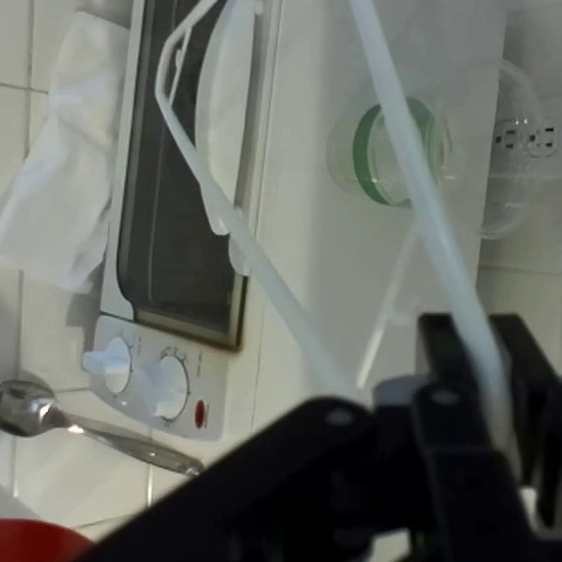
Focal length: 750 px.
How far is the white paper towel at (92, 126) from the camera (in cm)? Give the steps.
Physical size: about 18.6 cm
Endpoints: (30, 274), (127, 44)
Size in the image = sqrt((127 - 30)^2 + (274 - 44)^2) = 250 px
Distance = focal length * physical size / size in the image = 750 * 18.6 / 250 = 55.8 cm
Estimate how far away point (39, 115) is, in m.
0.538
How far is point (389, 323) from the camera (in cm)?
50.4
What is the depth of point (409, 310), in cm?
51.2
